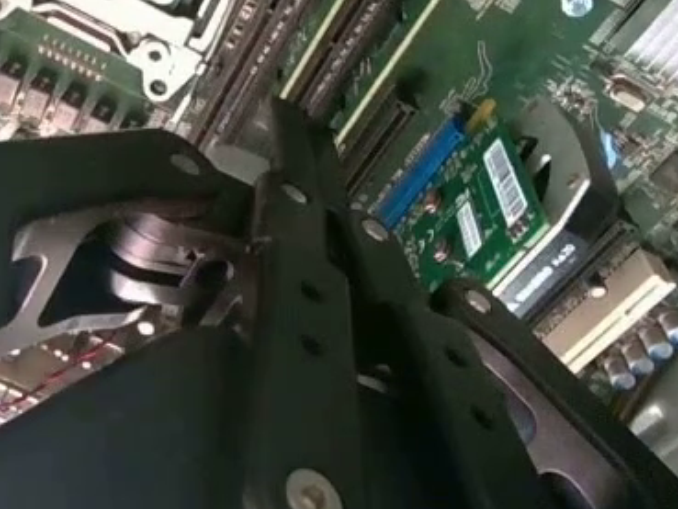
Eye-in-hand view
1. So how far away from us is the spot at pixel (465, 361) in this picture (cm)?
Looks like 10.2cm.
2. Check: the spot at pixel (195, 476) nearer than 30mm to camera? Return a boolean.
False
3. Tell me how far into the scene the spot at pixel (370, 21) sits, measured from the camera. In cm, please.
I'd estimate 20.6cm.
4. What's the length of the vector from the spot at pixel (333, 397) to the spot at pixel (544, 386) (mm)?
roughly 46mm
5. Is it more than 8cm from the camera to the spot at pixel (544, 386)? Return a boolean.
True
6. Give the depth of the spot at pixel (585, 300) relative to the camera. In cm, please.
The spot at pixel (585, 300) sits about 27.1cm away.
